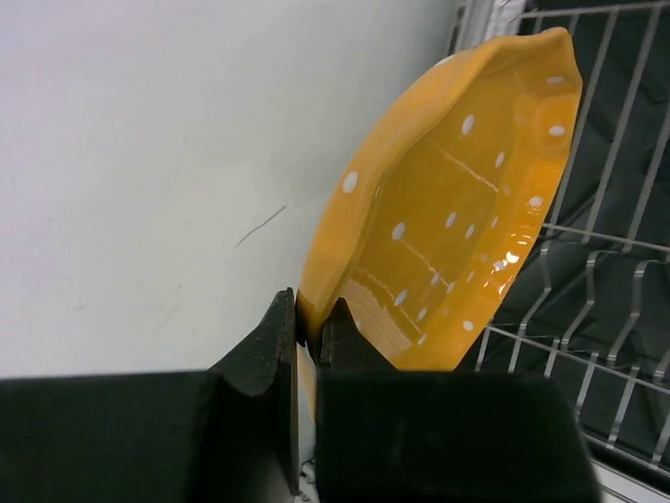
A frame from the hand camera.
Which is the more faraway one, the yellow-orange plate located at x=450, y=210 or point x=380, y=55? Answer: point x=380, y=55
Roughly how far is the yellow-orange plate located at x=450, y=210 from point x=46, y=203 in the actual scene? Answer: 27.5cm
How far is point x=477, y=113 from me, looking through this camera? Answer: 17.4cm
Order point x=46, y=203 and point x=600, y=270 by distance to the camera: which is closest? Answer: point x=46, y=203
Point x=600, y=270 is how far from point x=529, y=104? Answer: 26.0cm
